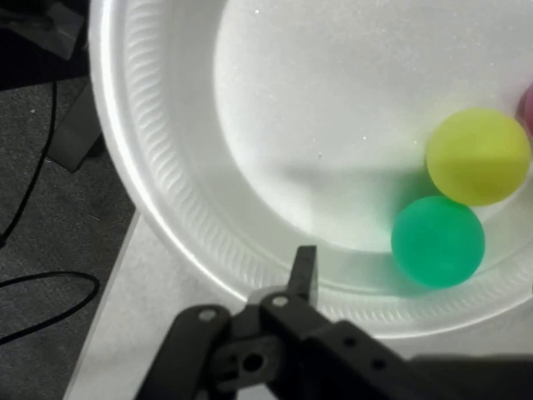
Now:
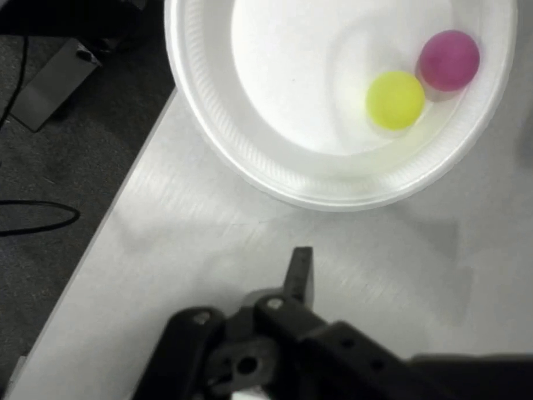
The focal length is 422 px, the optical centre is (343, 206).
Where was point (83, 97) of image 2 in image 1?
hidden
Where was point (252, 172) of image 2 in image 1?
hidden
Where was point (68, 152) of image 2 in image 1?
[110, 187]
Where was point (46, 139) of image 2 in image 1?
[87, 175]
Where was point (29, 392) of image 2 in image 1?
out of view
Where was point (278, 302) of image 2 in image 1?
on the gripper
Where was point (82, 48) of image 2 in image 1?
hidden
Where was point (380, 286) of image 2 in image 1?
out of view
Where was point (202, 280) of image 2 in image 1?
out of view
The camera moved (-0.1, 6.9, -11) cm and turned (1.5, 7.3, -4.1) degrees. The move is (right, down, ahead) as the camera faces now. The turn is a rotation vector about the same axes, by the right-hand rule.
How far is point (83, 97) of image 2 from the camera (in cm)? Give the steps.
Match in image 1: hidden, so can't triangulate
Estimated depth ≈ 99.2 cm
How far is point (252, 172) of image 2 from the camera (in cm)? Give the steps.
Match in image 1: hidden, so can't triangulate
Estimated depth ≈ 28.9 cm
